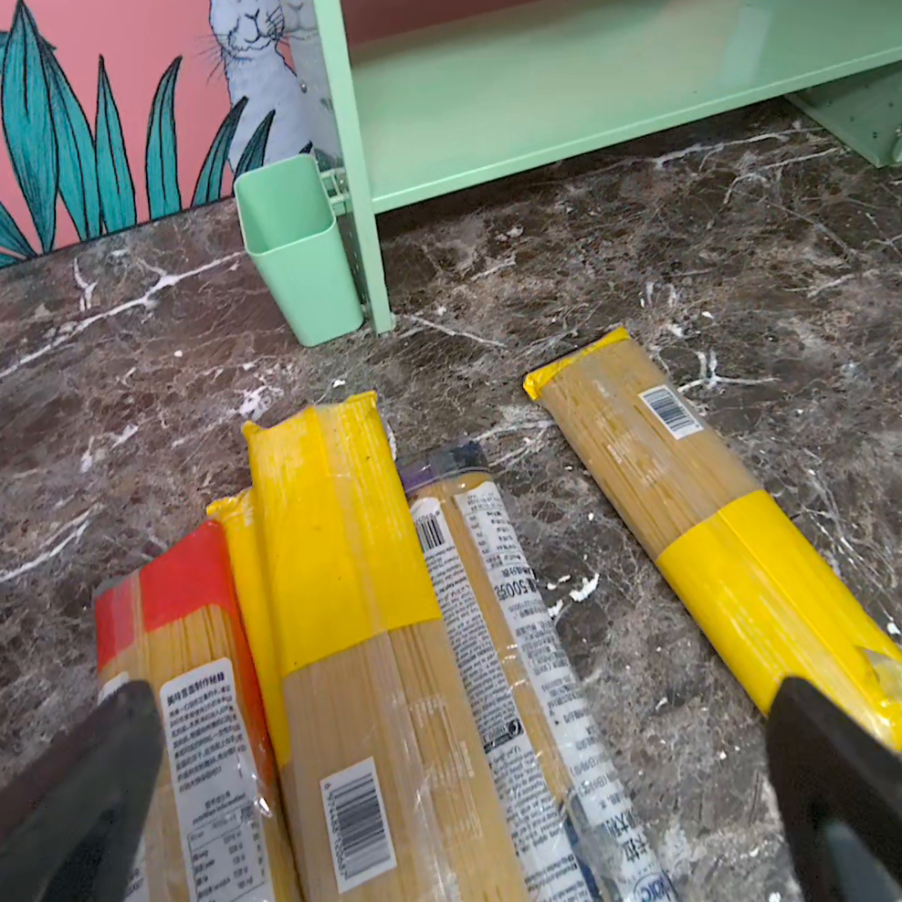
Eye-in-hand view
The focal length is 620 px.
To center the gripper on the yellow-ended pack @ (x=778, y=613), go left or right? Answer: right
How far forward until the jaws are level with the yellow-ended pack @ (x=778, y=613)? Measure in metres. Answer: 0.165
